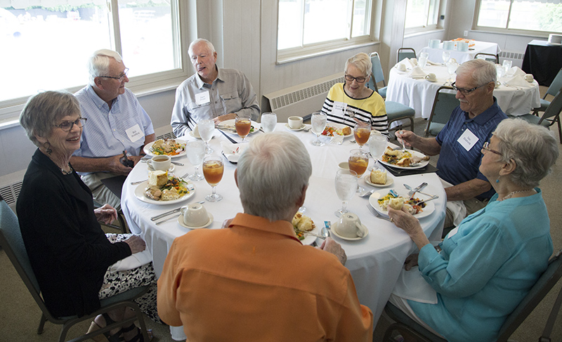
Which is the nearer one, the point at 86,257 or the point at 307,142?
the point at 86,257

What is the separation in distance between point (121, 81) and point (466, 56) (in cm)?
538

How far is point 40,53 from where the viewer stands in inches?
123

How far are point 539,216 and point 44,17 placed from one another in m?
3.54

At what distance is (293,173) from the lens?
3.21 ft

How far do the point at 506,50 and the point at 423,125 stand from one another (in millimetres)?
5045

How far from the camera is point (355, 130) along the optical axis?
2.23 meters

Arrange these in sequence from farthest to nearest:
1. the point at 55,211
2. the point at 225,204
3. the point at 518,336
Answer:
the point at 518,336 → the point at 225,204 → the point at 55,211

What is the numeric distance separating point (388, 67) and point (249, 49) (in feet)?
12.6

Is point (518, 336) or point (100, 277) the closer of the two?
point (100, 277)

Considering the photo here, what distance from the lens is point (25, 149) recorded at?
300 cm

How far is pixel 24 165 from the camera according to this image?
3.01m

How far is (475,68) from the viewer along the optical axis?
2.33m

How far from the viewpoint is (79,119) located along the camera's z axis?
182cm

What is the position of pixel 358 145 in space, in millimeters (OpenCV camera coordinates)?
(492, -160, 2453)

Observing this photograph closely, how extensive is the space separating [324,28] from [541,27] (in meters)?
5.78

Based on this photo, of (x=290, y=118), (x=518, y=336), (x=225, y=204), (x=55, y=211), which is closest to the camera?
(x=55, y=211)

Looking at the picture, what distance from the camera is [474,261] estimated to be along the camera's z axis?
1.38 meters

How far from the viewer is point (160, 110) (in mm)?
3955

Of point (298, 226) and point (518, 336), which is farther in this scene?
point (518, 336)

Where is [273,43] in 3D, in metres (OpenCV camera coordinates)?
(-0.09, -1.56, 4.72)

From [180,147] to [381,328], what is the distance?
5.10 feet

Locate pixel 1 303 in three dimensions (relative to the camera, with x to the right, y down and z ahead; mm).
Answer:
(-1695, 800, 2342)
